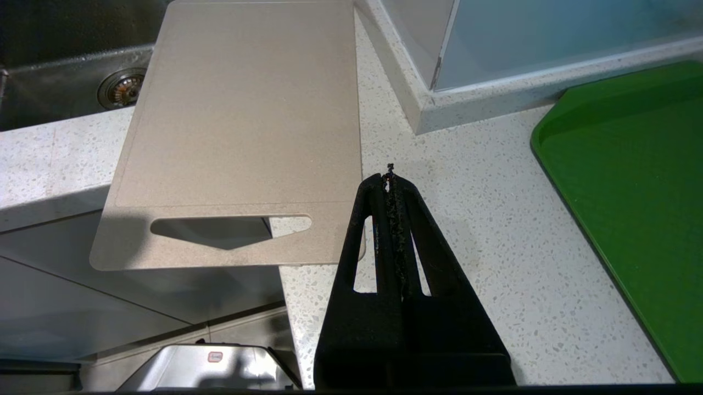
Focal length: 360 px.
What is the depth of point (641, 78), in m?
0.392
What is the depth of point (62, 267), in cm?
48.2
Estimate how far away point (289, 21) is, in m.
0.463
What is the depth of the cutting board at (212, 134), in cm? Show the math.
Real span ≈ 24.6 cm
Endpoints: (127, 135), (359, 134)
Apparent span = √((359 − 127)² + (135 − 134)²) = 232 px
Depth = focal length × real span / apparent span = 360 × 24.6 / 232 = 38.2 cm
